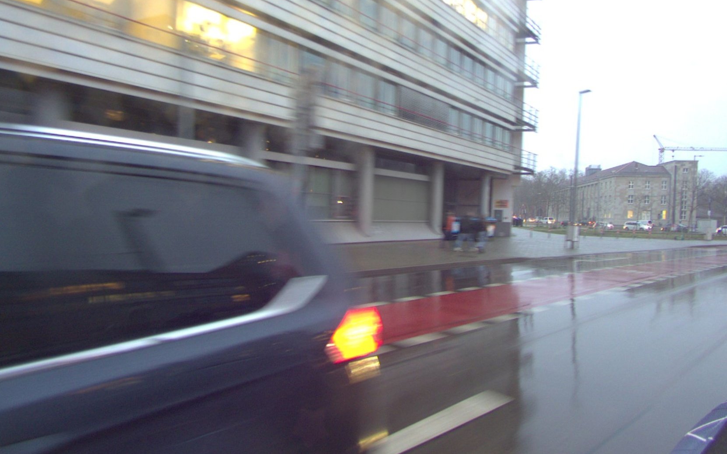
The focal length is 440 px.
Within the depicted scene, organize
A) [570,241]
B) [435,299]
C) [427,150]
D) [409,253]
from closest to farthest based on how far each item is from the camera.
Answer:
[409,253]
[427,150]
[435,299]
[570,241]

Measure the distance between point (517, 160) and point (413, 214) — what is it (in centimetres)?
1484

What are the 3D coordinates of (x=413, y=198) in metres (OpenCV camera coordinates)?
(2.82, -1.46, 23.39)

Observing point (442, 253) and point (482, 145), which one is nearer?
point (442, 253)

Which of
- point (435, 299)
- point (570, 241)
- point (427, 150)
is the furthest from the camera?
point (570, 241)

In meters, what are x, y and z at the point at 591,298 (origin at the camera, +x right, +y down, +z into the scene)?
(4.52, 1.35, 8.67)

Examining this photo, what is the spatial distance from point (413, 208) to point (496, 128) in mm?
9121

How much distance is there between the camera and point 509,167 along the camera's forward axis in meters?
29.3

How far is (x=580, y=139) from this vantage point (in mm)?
24790

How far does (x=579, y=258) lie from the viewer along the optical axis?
24.9 metres

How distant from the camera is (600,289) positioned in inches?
391

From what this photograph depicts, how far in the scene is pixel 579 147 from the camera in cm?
2484

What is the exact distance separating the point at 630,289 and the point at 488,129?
1880cm

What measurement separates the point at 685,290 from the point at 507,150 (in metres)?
20.5

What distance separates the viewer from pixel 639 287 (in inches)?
406

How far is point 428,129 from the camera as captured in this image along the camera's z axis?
21812 mm

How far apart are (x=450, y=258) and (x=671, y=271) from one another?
6.59m

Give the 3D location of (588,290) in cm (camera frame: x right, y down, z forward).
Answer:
(499, 134, 969)

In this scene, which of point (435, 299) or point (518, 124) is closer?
point (435, 299)

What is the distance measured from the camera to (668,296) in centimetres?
889

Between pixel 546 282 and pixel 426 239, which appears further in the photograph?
pixel 426 239

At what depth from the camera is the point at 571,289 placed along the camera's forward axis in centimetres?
977

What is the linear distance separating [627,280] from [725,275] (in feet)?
12.6
